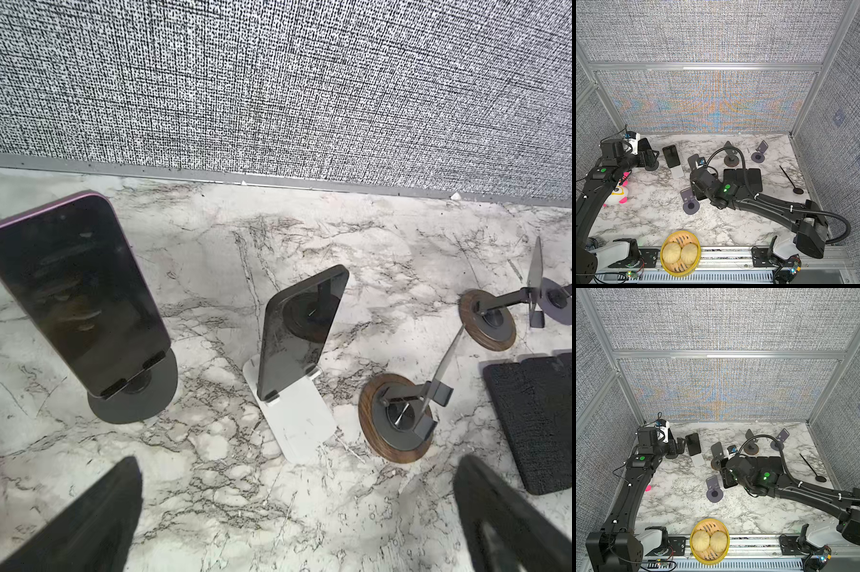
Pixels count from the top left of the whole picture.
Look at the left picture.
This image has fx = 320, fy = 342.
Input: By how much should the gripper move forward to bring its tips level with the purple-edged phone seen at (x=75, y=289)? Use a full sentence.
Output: Counting only the direction the gripper points, the purple-edged phone seen at (x=75, y=289) is ahead of the jaw tips by 132 millimetres.
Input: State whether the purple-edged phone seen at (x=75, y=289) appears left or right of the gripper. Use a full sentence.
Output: For alignment with the purple-edged phone seen at (x=75, y=289), the direction of travel is left.
